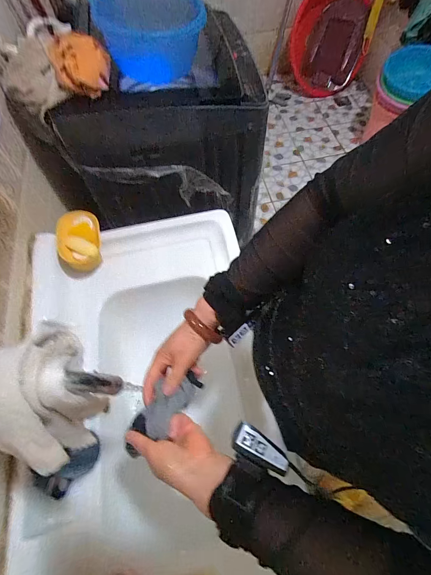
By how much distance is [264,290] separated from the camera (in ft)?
1.296

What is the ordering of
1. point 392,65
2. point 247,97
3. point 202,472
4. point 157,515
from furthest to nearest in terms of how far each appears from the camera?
point 392,65
point 247,97
point 157,515
point 202,472

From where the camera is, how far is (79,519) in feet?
1.516

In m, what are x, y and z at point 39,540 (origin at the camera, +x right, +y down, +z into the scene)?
(-0.270, 0.387, 0.420)

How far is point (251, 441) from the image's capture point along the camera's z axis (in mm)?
325

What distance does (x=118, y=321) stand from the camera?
2.198ft

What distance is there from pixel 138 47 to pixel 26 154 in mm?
372

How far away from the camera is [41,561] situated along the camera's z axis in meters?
0.404

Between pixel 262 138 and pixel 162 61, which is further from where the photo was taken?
pixel 262 138

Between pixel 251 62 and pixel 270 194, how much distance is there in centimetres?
95.6

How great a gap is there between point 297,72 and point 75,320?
266.5 centimetres

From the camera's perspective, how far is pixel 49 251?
659 mm

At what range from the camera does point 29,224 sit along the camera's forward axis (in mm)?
650

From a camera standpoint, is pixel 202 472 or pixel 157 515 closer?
pixel 202 472

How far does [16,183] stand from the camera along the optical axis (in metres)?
0.643

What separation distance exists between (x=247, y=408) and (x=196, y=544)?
236 millimetres

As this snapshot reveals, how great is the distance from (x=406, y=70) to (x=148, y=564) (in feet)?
7.672

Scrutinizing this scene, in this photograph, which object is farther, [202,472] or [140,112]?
[140,112]

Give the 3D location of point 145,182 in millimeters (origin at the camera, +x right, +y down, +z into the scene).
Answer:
(-197, -292, 793)

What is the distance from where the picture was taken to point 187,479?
31.2cm

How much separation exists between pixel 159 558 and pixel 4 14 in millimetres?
1336

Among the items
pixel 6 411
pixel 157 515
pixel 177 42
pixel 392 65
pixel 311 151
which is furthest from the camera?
pixel 311 151

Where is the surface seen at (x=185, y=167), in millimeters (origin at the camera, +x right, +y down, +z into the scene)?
(-82, -328, 778)
